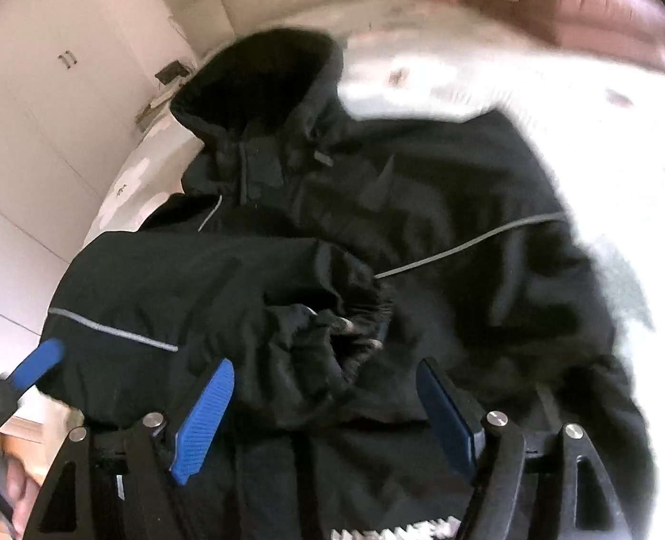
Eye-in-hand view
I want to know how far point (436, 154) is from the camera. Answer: 8.8 inches
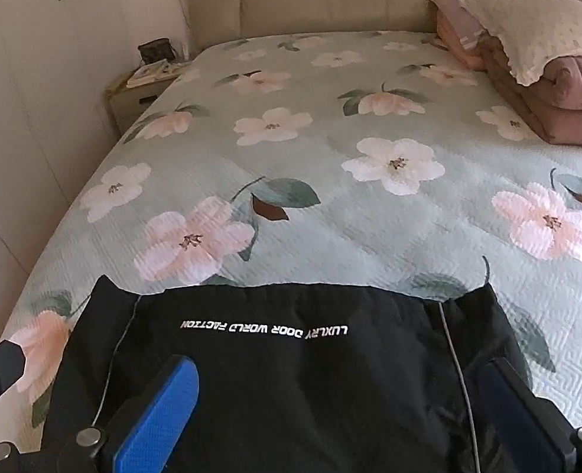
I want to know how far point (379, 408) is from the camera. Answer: 11.0 inches
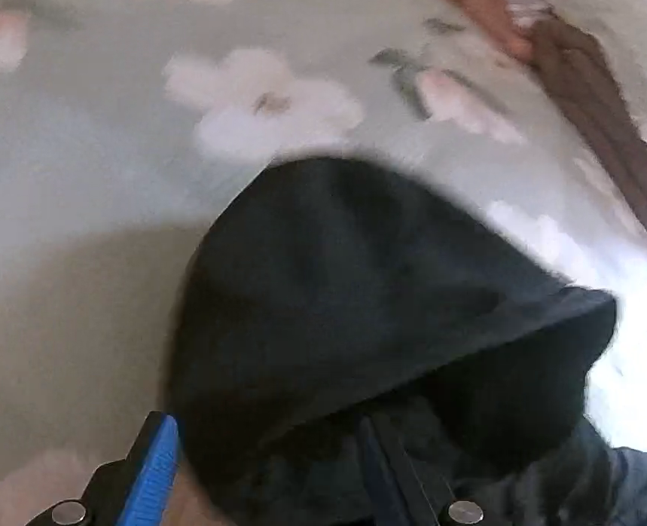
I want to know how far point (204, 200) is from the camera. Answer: 11.6 inches
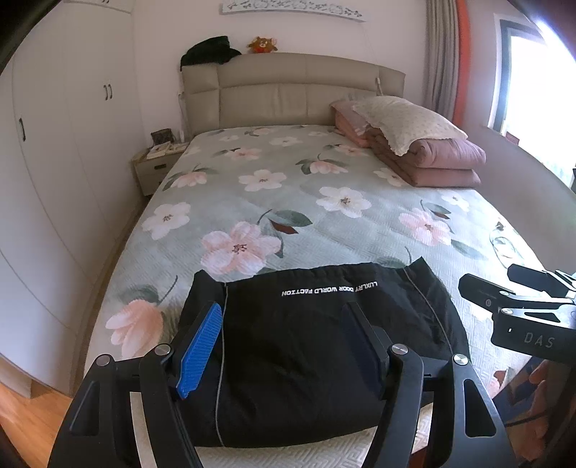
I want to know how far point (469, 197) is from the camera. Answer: 34.0 inches
